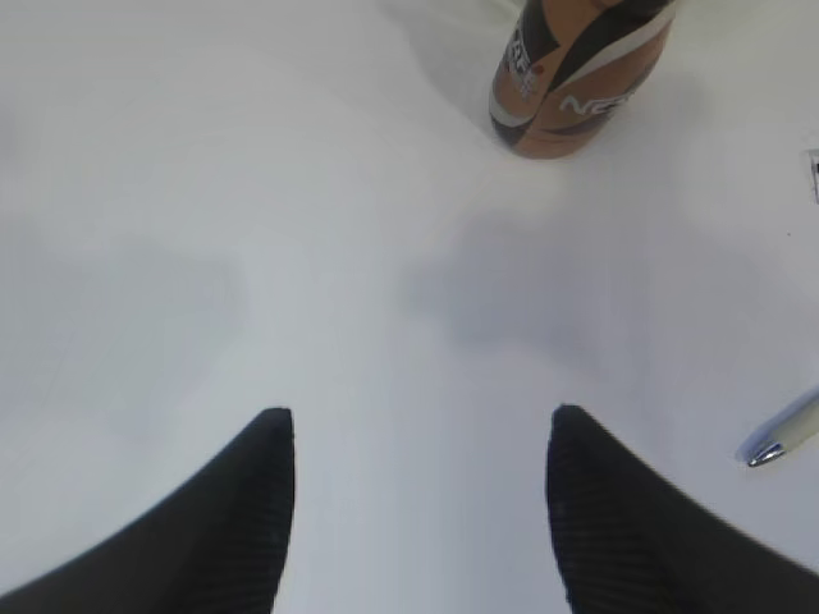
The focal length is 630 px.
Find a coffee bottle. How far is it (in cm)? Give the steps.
Location: (579, 56)
Endpoints: (511, 41), (632, 91)
Apparent span = √((632 - 511)² + (91 - 41)²) = 131 px
Physical span ≈ 5.4 cm
Depth = focal length × physical span / apparent span = 630 × 5.4 / 131 = 26.0 cm
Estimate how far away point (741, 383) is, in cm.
31.1
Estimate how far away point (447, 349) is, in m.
0.301
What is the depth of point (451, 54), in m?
0.330
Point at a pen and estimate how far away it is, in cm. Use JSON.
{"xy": [774, 441], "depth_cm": 29.9}
